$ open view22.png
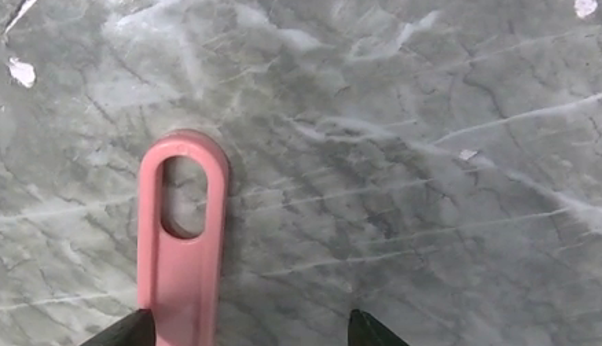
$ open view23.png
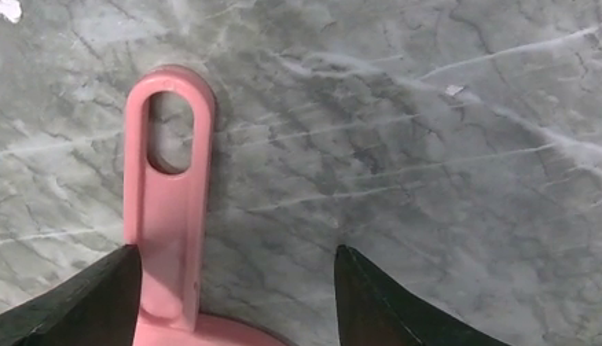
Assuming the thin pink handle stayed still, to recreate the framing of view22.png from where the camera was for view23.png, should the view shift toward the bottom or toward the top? toward the top
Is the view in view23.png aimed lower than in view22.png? yes
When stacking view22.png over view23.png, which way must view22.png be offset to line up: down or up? up
